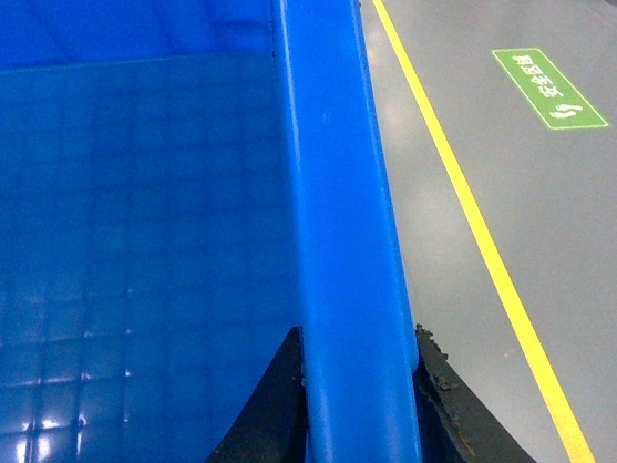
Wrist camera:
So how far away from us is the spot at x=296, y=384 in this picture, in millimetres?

73 mm.

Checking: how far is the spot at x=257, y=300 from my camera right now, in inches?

The camera is 9.1 in from the spot at x=257, y=300.

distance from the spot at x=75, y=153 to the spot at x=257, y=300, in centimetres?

That's roughly 13.8 cm.

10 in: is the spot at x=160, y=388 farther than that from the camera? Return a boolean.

False

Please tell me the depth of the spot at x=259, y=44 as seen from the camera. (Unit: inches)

The spot at x=259, y=44 sits about 10.7 in away.

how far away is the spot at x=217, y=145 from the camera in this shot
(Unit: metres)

Roughly 0.259 m from the viewpoint.

